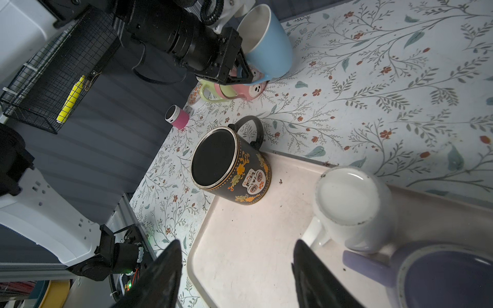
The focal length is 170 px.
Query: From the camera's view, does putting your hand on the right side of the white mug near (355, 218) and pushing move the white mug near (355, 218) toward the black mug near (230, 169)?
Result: yes
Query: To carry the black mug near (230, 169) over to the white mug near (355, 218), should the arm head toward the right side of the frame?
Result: yes
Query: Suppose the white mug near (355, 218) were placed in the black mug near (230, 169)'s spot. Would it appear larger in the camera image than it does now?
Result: no
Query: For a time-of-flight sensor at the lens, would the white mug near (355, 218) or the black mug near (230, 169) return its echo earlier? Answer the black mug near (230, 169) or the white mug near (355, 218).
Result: the white mug
